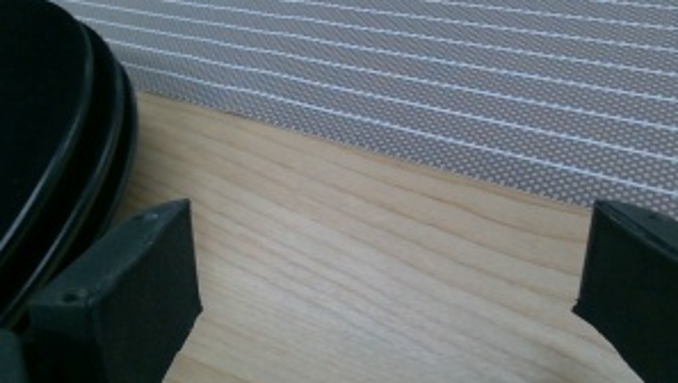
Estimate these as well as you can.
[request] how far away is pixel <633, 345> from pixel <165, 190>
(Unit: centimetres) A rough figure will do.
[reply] About 16cm
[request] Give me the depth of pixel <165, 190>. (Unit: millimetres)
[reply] About 184mm
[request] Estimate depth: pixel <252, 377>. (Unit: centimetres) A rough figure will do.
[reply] About 13cm
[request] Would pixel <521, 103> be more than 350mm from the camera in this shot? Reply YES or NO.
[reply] NO
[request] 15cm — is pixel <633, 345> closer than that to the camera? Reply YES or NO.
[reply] YES
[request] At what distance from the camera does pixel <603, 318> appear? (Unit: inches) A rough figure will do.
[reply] About 3in
